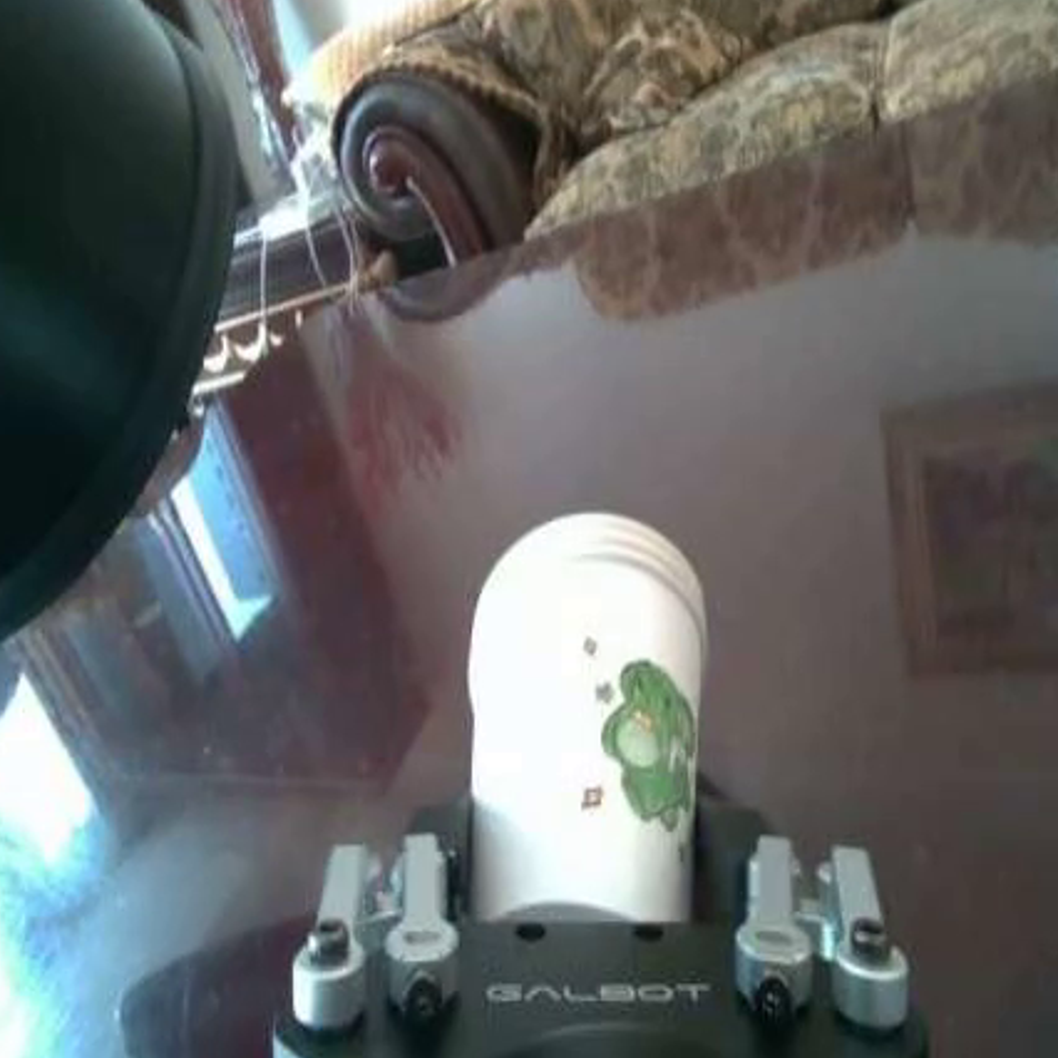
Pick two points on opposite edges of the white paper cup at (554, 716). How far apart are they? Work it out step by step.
Real size ≈ 6.2 cm
Opposite edges: (473, 714), (699, 721)
Apparent size = √((699 − 473)² + (721 − 714)²) = 226 px
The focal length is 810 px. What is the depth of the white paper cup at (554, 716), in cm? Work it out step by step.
Distance = focal length × real size / apparent size = 810 × 6.2 / 226 = 22.2 cm
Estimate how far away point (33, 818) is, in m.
0.441
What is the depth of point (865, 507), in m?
0.373
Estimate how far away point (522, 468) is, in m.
0.530
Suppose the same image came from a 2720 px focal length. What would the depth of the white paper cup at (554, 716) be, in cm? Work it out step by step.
Distance = focal length × real size / apparent size = 2720 × 6.2 / 226 = 74.6 cm
